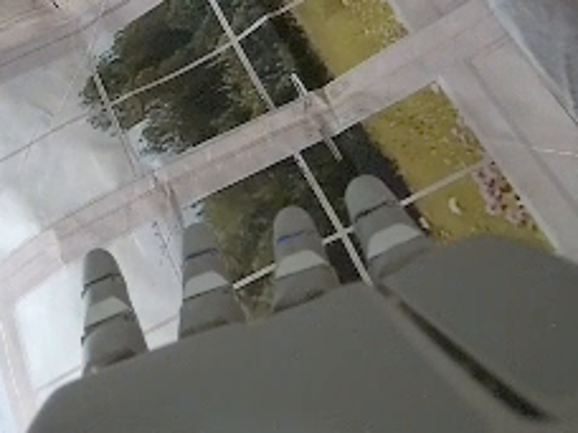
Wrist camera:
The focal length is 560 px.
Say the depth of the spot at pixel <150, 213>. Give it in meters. 0.467 m
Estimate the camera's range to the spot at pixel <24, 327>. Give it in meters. 0.465 m
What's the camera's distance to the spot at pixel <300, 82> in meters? 0.513 m
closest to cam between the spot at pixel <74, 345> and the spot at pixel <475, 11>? The spot at pixel <74, 345>
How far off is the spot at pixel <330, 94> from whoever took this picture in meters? 0.513 m
